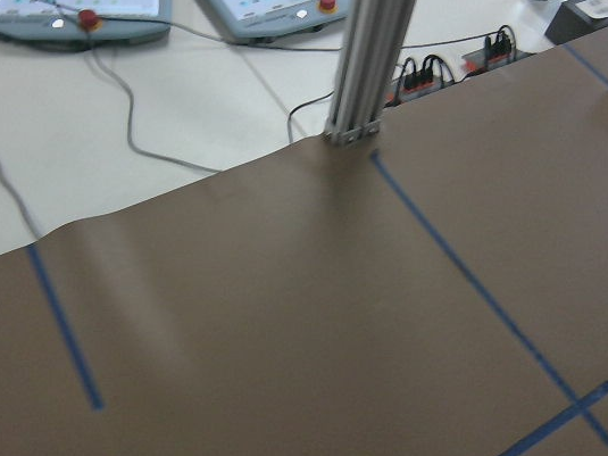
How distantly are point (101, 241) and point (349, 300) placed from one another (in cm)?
26.7

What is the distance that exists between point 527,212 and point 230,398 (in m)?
0.407

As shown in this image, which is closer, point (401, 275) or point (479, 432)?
point (479, 432)

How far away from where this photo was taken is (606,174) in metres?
0.683

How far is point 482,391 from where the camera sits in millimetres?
512

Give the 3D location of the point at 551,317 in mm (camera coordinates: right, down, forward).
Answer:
(260, 95, 564)

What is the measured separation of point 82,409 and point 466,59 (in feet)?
2.619

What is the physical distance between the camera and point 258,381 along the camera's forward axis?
0.492 metres

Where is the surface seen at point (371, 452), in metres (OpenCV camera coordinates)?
(0.060, 0.200, 0.471)

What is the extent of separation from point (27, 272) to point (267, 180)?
27.3cm

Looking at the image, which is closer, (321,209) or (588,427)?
(588,427)

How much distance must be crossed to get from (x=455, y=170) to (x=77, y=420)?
1.628ft

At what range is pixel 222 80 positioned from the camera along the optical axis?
33.14 inches

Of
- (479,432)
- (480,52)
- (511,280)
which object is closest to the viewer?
(479,432)

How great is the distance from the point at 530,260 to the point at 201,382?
381mm

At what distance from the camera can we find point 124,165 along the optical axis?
73.1 cm

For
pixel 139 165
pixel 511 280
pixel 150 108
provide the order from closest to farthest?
pixel 511 280 < pixel 139 165 < pixel 150 108

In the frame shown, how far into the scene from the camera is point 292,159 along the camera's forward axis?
0.637 meters

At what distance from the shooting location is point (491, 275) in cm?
58.3

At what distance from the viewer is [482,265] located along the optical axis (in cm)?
58.9

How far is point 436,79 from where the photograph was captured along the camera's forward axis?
819 millimetres

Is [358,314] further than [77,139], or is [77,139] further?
[77,139]

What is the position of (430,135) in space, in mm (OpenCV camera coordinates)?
(161, -118, 685)
